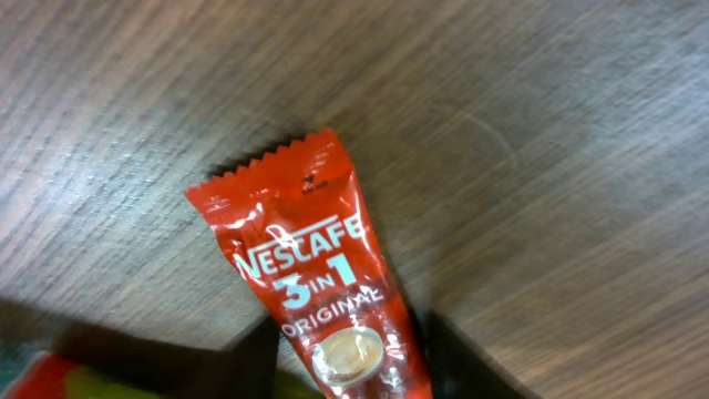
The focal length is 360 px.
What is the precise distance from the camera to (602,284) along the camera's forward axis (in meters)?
0.090

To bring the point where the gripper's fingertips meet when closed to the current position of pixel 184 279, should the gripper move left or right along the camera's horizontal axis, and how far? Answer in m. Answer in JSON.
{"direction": "left", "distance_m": 0.040}

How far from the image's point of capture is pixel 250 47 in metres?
0.066

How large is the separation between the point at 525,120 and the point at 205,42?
0.064 meters

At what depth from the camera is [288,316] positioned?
3.08 inches

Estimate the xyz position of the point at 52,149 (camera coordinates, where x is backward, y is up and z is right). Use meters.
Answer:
(-0.073, 0.010, -0.061)

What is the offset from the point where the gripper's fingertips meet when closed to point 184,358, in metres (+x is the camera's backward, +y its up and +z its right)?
(-0.002, -0.009, -0.045)

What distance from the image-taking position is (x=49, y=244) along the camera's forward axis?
8.2 cm

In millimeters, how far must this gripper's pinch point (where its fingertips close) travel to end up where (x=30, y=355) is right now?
86

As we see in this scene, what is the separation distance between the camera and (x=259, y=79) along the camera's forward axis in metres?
0.069

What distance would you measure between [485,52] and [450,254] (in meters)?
0.044

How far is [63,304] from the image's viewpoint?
0.089 metres

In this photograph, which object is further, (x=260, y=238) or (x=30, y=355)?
(x=30, y=355)

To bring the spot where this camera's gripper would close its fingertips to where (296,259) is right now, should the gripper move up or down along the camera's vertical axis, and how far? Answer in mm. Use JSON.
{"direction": "up", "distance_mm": 22}

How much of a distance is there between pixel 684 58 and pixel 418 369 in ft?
0.284

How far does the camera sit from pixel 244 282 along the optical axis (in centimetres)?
8.7

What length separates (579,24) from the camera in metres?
0.066

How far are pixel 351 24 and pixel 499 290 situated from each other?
0.071 metres

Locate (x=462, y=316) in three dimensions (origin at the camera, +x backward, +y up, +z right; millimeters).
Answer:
(-93, -31, 29)

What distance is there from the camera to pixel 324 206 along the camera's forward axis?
7.0 centimetres

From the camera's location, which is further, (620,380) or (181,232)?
(620,380)

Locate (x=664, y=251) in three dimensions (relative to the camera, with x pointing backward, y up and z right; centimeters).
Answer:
(-8.6, -1.3, 7.6)

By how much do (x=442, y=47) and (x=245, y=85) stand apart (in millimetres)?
38

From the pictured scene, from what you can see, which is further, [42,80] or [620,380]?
[620,380]
